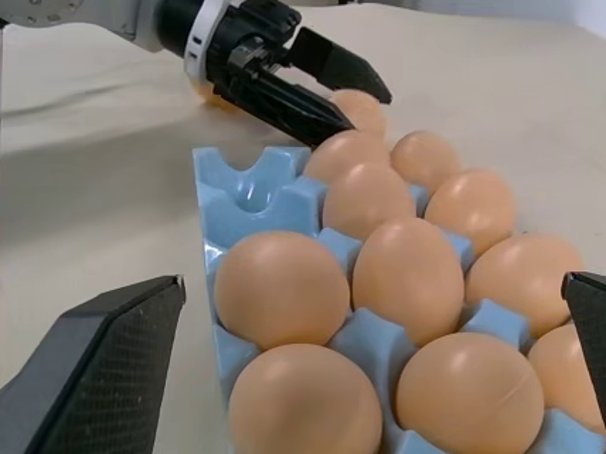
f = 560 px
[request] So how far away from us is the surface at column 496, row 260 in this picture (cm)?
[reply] 21.6
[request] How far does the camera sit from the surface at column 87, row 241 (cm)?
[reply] 26.1
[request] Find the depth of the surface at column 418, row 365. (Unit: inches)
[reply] 6.6
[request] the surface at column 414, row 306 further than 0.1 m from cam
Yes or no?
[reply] yes
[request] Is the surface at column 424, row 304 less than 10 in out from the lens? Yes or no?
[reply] yes
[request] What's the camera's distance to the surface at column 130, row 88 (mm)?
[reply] 411
